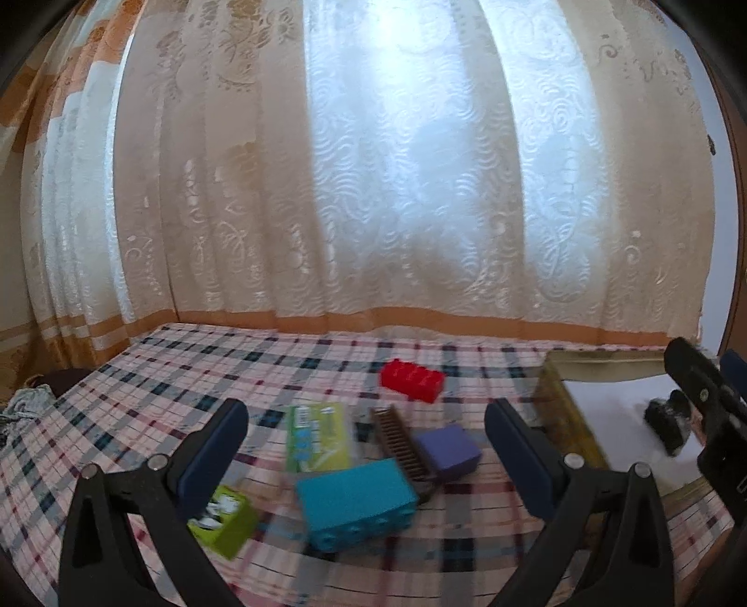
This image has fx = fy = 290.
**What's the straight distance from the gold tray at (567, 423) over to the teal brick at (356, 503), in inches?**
6.6 in.

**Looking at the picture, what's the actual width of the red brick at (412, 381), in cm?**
3.6 cm.

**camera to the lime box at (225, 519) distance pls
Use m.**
0.117 m.

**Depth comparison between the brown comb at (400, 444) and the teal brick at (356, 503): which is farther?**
The brown comb.

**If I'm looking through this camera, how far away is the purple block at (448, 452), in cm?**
18.5 cm.

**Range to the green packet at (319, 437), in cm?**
19.2 cm.

